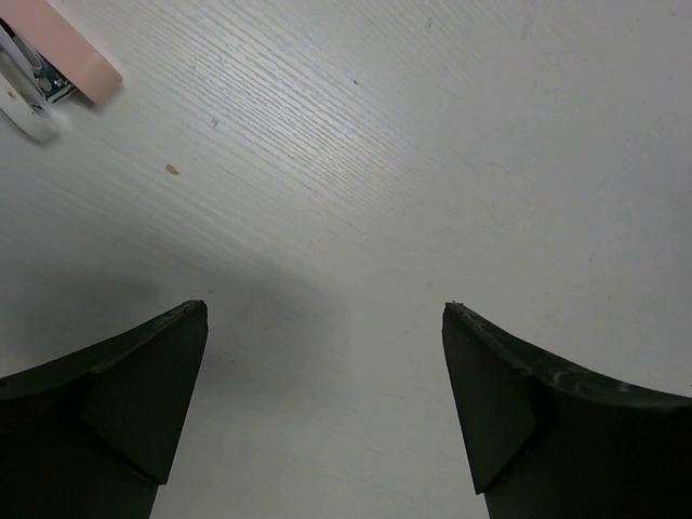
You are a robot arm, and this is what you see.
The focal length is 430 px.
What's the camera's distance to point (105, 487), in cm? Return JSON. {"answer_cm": 8.7}
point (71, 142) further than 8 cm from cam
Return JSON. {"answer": true}
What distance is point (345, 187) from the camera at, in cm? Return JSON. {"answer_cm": 22.9}
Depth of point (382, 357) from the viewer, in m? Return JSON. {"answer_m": 0.263}
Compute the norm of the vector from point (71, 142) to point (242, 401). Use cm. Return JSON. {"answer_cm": 15.5}
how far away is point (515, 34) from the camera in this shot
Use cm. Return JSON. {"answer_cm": 24.2}
